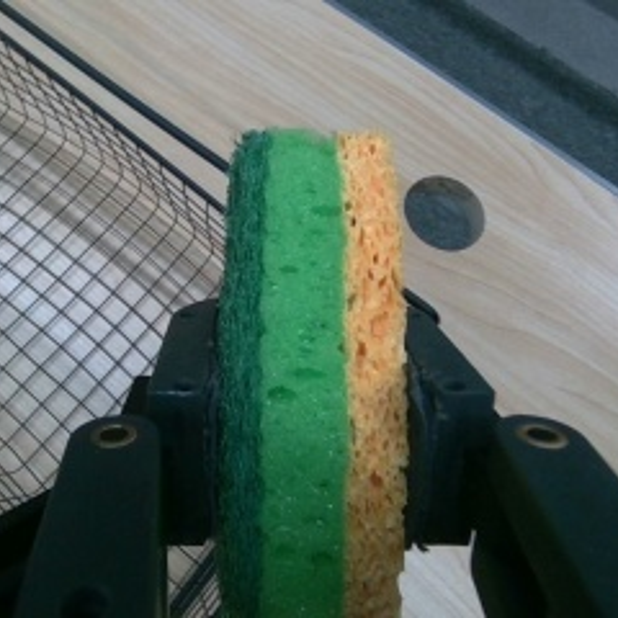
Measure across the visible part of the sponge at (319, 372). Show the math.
Actual span ≈ 2.5 cm
Opposite edges: (222, 372), (402, 372)
Span in pixels = 402 - 222 = 180 px
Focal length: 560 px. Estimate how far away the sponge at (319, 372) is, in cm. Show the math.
Distance from the camera = focal length × actual span / span in pixels = 560 × 2.5 / 180 = 7.8 cm
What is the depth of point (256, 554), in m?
0.071
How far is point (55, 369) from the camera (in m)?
0.274
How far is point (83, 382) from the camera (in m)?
0.274
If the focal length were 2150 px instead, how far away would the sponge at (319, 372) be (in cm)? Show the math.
Distance from the camera = focal length × actual span / span in pixels = 2150 × 2.5 / 180 = 29.9 cm
